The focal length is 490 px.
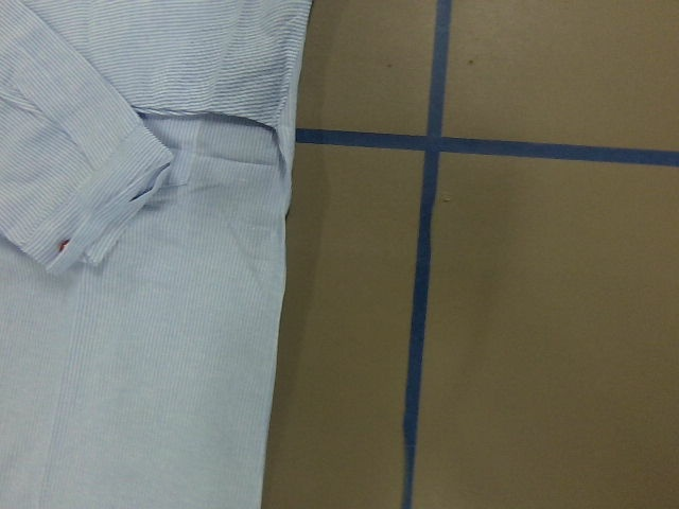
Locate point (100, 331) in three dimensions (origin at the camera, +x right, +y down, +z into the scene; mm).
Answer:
(-170, 56, 347)

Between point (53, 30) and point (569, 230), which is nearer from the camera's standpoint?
point (569, 230)

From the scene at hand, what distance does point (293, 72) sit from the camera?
0.33m

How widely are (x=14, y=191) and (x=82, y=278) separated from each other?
0.264 ft

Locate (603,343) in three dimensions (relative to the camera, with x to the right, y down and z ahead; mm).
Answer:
(170, 59, 318)

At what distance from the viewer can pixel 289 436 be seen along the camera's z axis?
0.33 metres

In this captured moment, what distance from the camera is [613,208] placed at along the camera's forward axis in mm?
320

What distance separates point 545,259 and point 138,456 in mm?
309

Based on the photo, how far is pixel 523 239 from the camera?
0.33m

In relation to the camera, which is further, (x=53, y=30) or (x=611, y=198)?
(x=53, y=30)

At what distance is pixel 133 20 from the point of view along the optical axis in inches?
13.67

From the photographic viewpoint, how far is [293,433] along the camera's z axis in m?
0.33

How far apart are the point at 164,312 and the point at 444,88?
0.25 metres

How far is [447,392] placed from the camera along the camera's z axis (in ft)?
1.07

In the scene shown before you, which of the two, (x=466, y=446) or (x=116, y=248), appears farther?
(x=116, y=248)

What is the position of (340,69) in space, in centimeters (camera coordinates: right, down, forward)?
(-0.1, -12.7, 33.9)

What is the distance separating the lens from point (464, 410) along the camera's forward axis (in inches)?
12.78

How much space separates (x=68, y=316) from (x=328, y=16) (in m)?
0.28

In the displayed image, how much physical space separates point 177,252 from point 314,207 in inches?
3.96

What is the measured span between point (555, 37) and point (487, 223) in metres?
0.13

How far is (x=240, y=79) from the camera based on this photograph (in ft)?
1.11
